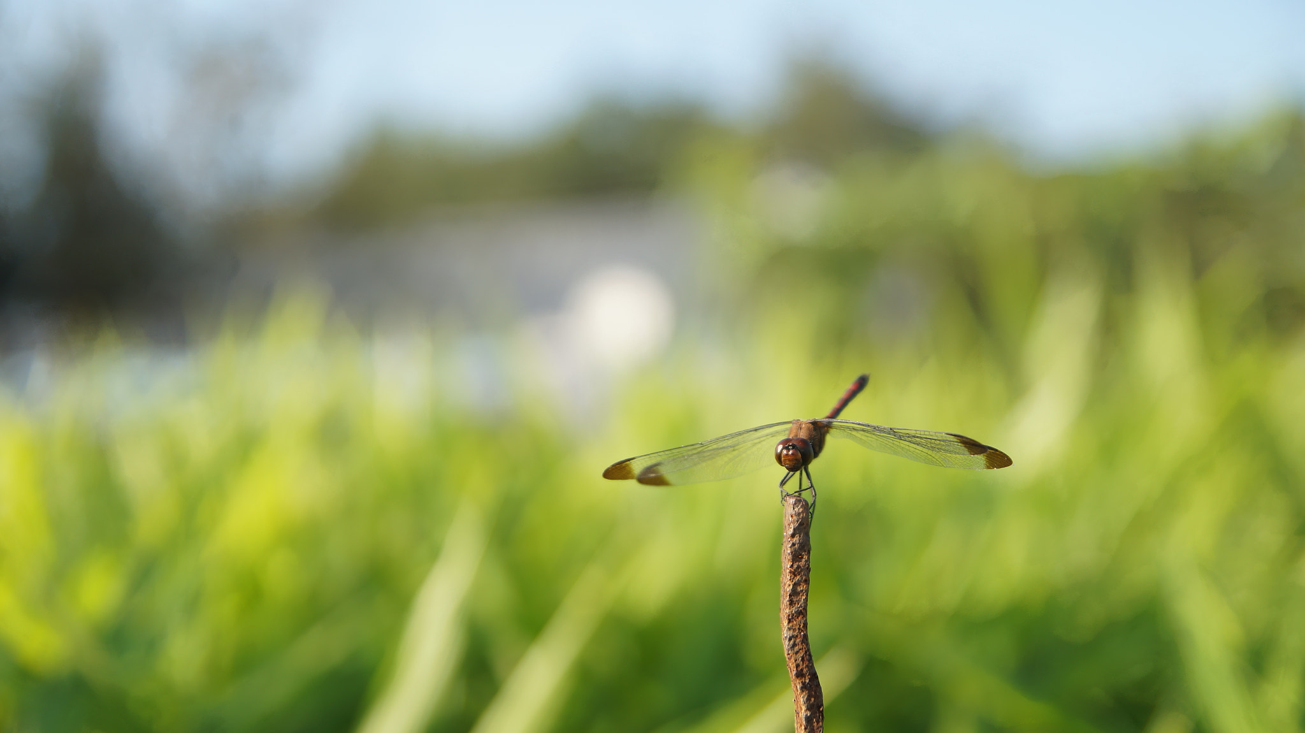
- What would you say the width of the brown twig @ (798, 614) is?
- 3 millimeters.
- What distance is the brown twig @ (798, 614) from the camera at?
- 127 millimeters.
